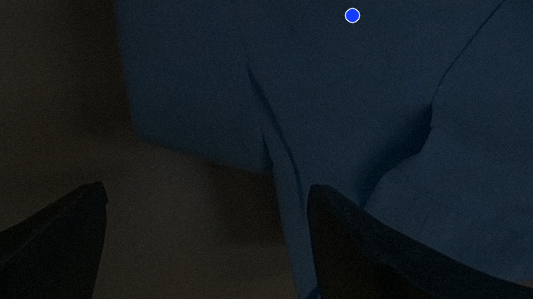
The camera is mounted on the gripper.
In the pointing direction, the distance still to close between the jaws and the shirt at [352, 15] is 79 mm.
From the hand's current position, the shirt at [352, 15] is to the right.
